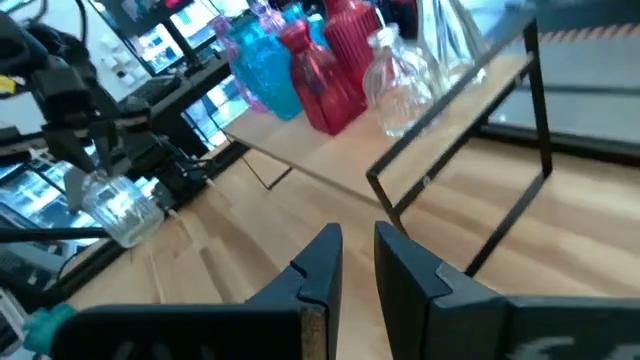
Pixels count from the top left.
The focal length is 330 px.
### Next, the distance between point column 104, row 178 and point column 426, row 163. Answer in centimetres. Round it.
39

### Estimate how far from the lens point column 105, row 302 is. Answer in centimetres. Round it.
60

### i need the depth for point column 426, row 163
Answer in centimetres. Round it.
25

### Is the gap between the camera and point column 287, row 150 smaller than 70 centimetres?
yes

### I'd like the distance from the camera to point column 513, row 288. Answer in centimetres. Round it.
30

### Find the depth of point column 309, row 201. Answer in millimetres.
540

